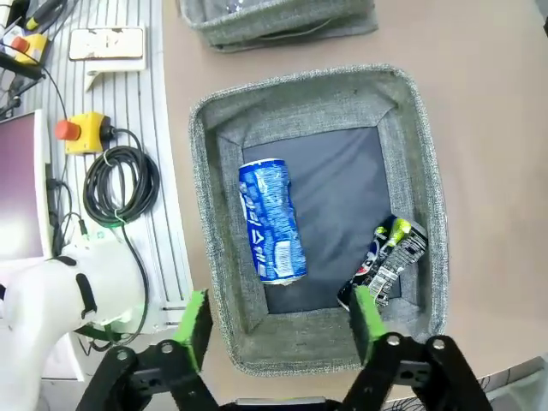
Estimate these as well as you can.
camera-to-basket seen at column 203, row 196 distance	288 mm
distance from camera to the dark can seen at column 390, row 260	292 mm
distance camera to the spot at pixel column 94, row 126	497 mm
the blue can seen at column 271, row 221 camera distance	312 mm
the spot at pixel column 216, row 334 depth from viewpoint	387 mm
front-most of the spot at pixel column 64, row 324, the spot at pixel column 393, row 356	the spot at pixel column 393, row 356
